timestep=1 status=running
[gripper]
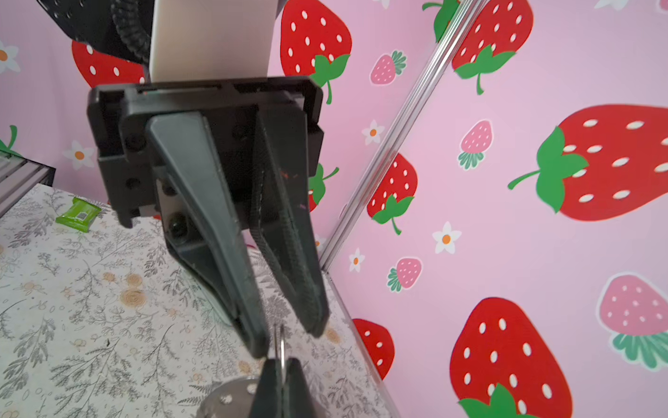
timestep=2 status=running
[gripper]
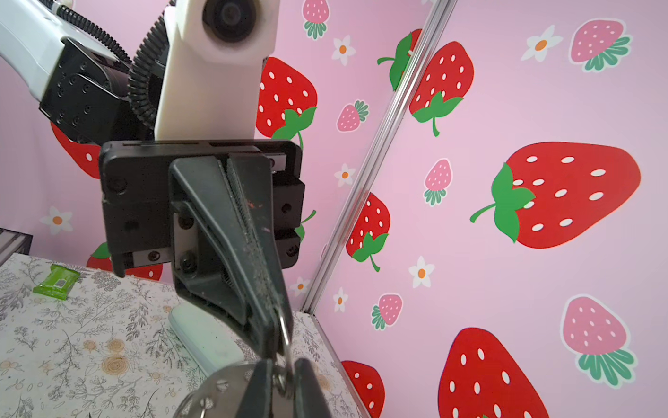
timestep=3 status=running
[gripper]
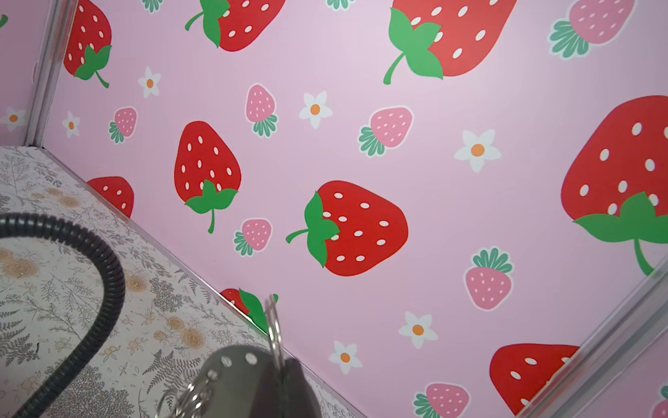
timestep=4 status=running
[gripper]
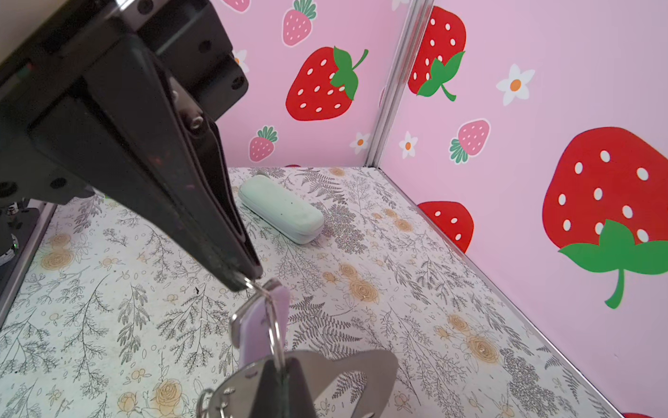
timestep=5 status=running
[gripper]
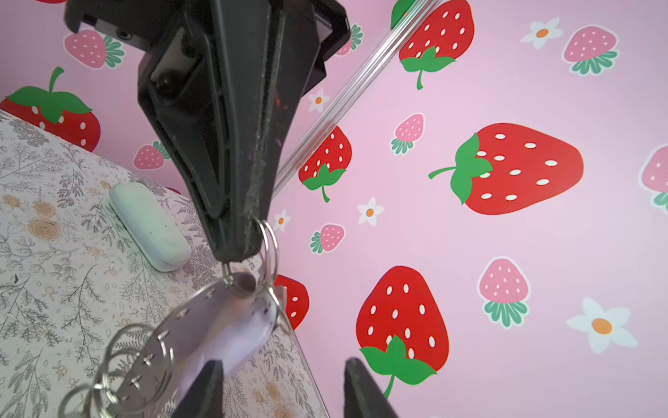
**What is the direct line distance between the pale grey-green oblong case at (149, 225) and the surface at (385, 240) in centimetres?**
45.7 cm

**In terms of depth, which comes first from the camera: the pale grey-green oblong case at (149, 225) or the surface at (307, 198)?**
the pale grey-green oblong case at (149, 225)

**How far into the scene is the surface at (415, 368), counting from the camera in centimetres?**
57.5 cm

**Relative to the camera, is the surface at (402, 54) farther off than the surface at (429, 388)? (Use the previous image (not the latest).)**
yes

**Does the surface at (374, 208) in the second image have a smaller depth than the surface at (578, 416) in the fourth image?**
no

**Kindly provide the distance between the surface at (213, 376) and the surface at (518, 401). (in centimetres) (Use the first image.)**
43.7 cm

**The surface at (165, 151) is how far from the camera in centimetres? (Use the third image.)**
66.5 cm

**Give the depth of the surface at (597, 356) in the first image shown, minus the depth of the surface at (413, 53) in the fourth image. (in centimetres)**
-32.6 cm

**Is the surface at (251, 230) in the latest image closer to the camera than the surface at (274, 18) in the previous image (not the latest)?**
yes

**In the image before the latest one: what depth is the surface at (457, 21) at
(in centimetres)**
68.6 cm

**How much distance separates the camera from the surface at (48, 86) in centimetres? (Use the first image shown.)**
54.9 cm

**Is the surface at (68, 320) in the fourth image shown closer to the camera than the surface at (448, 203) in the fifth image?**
yes

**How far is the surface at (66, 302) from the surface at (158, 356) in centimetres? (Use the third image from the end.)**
16.2 cm

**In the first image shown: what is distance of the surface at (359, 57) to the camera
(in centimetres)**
76.1 cm

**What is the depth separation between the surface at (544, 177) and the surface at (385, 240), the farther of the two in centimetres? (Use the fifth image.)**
11.4 cm

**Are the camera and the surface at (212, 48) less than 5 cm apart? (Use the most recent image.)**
no

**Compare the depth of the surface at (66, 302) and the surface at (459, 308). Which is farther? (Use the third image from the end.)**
the surface at (459, 308)

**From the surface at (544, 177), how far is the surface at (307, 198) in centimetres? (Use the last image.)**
49.1 cm

